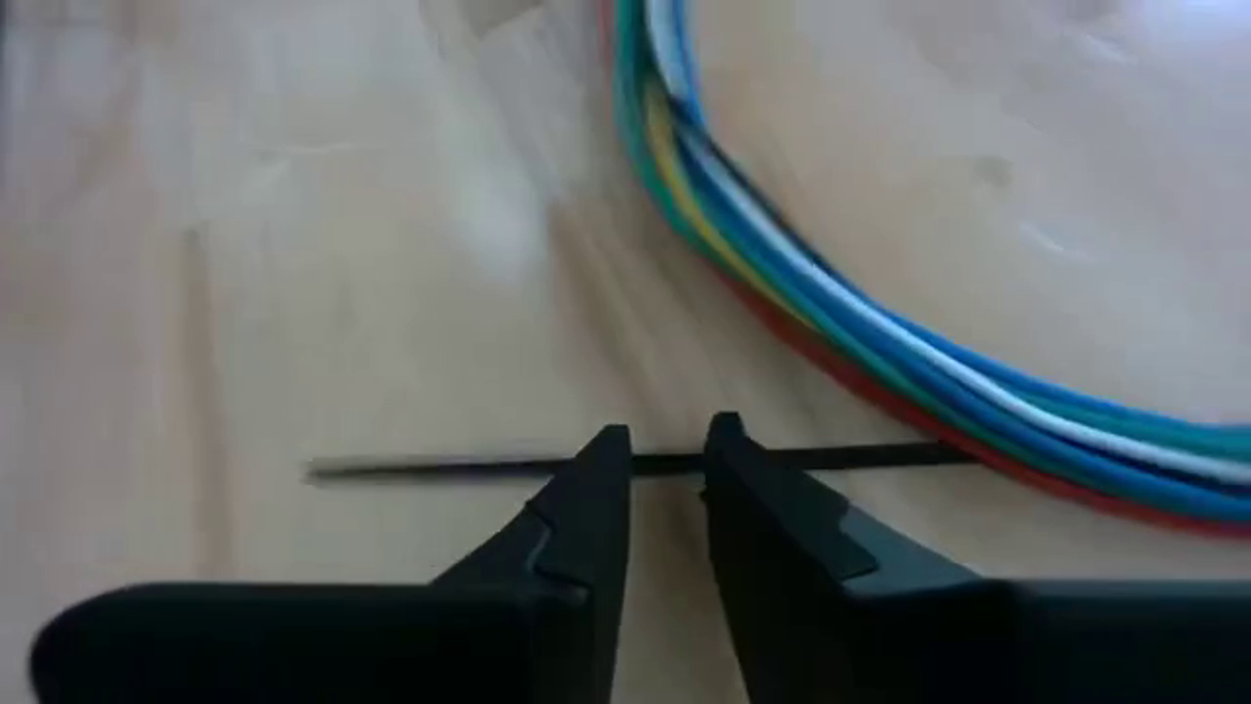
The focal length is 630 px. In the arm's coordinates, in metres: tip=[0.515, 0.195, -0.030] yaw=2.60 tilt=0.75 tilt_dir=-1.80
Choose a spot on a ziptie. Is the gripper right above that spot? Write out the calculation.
Ziptie: pixel (440, 466)
Going straight down, the gripper lands at: (683, 460)
Error right in the image ≈ -0.046 m
Error up in the image ≈ 0.000 m
Image right, in the arm's axes = (cos(yaw), sin(yaw)) = (cos(2.60), sin(2.60)) = (-0.857, 0.516)
Image up, in the arm's axes = (-sin(yaw), cos(yaw)) = (-0.516, -0.857)
Move = error right * image right + error up * image up = -0.046 * (-0.857, 0.516) + 0.000 * (-0.516, -0.857) = (0.039, -0.024) m
New position = tip + move = (0.515, 0.195) + (0.039, -0.024) = (0.554, 0.171) m
Distance to move = sqrt(0.039^2 + (-0.024)^2) = 0.046 m
Lined up (within 0.02 m)? 0.046 >= 0.02, so no
